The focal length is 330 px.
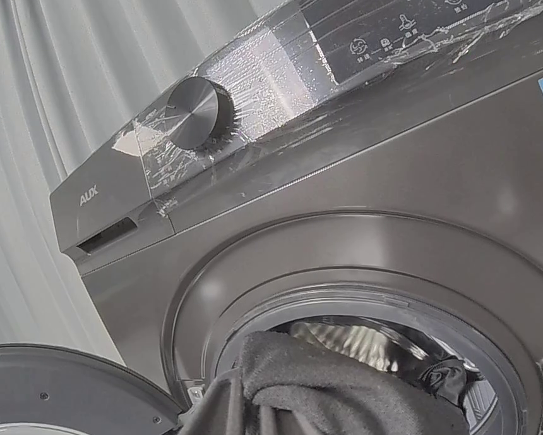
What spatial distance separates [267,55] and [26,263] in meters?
1.730

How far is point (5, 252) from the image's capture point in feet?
4.828

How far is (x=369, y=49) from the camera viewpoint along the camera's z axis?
7.62 inches

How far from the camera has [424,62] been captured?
18.3 centimetres

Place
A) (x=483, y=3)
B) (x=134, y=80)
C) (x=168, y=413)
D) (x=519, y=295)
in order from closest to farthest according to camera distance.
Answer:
(x=483, y=3)
(x=519, y=295)
(x=168, y=413)
(x=134, y=80)

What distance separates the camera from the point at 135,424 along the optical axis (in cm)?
32.1

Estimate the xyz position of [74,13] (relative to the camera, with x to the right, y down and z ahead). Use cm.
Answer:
(-69.7, -73.1, 92.3)

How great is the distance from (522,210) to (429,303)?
0.314 ft

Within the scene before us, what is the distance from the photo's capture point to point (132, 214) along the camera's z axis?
1.034 feet

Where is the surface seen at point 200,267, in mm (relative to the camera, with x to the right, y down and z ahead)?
(-68, 48, 311)

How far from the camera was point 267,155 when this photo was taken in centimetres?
24.4

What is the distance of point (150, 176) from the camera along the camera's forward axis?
294 millimetres

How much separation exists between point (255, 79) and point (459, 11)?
0.148 meters

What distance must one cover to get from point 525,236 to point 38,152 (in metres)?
1.483

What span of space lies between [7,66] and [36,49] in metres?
0.285

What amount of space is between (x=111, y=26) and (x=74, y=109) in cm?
34.4

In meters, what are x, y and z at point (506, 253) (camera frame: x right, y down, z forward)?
(0.162, 0.026, 0.201)

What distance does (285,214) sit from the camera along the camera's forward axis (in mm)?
256

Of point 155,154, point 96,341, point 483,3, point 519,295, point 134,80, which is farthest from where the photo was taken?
point 96,341

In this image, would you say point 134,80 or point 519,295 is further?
point 134,80

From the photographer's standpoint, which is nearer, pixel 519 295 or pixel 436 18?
pixel 436 18

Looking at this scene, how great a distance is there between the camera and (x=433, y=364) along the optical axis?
541mm

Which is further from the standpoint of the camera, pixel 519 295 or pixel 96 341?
pixel 96 341
